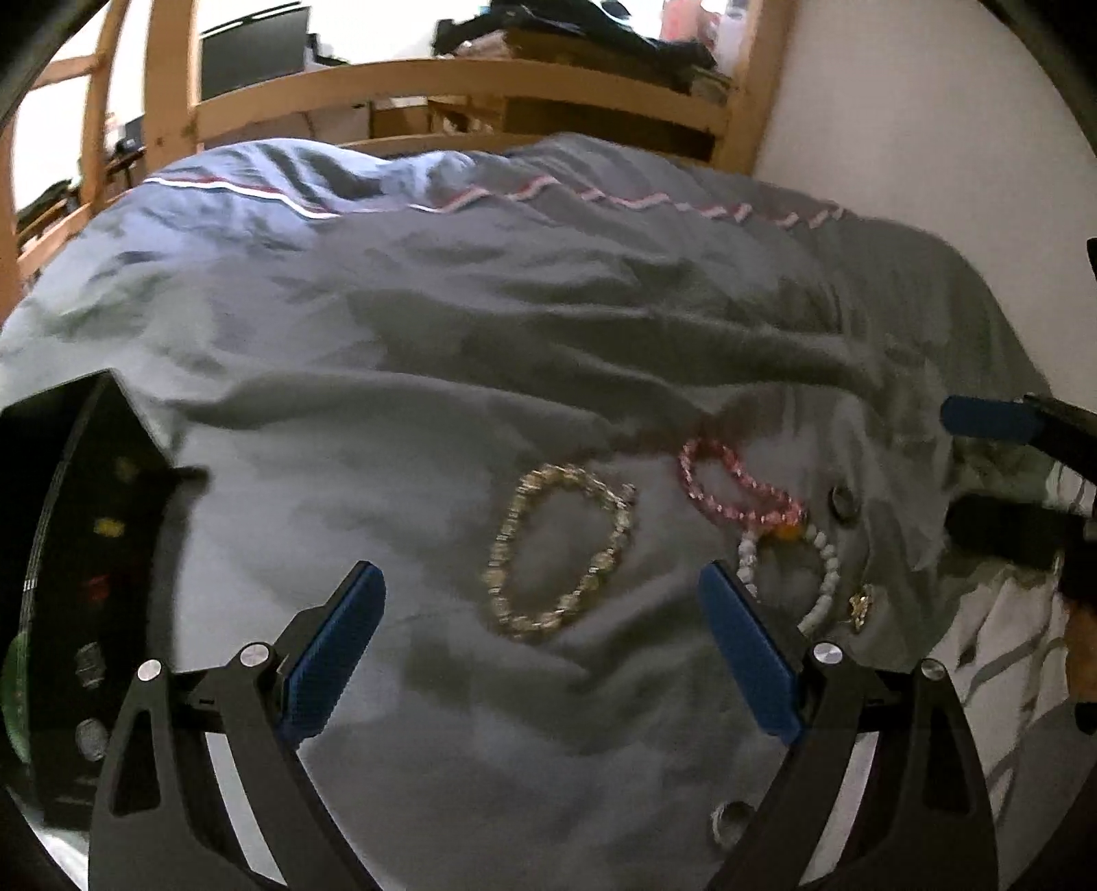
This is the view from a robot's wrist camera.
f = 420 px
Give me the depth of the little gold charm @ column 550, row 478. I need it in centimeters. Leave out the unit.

17.3

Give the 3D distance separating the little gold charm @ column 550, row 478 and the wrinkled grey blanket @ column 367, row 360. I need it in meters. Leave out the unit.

0.104

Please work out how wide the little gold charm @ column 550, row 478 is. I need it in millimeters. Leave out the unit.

44

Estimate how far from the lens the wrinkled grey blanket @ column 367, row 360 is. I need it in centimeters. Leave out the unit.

18.6

